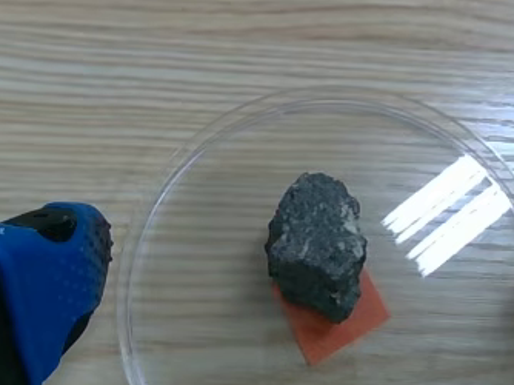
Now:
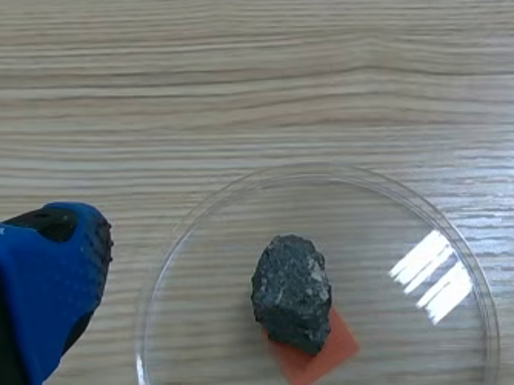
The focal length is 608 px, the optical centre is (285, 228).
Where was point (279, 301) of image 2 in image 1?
[304, 255]
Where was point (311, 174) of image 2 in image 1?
[345, 101]
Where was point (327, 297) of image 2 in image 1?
[361, 255]
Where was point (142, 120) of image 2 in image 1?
[140, 17]
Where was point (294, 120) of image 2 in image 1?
[328, 33]
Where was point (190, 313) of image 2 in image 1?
[186, 259]
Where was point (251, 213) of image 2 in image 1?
[268, 142]
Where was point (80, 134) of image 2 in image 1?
[62, 28]
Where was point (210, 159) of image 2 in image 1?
[221, 72]
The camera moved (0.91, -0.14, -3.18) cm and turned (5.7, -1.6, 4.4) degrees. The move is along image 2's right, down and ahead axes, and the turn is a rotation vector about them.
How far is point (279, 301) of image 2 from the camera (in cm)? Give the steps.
In image 1: (304, 255)
Lens distortion: small
Without the rotation = (304, 255) rotated by (-5.7, 1.6, -4.4) degrees = (326, 314)
Parallax in x = 326 - 279 = 47 px
Pixels from centre = 326 - 285 = 41 px
Depth = (focal length * move right - pixels from centre * move ahead) / parallax = (608 * 0.91 - 41 * (-3.18)) / 47 = (553.28 - (-130.38)) / 47 = 683.66 / 47 = 14.5 cm
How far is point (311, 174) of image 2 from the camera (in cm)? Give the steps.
In image 1: (345, 101)
Lens distortion: small
Without the rotation = (345, 101) rotated by (-5.7, 1.6, -4.4) degrees = (354, 158)
Parallax in x = 354 - 311 = 43 px
Pixels from centre = 354 - 285 = 69 px
Depth = (focal length * move right - pixels from centre * move ahead) / parallax = (608 * 0.91 - 69 * (-3.18)) / 43 = (553.28 - (-219.42)) / 43 = 772.7 / 43 = 18.0 cm
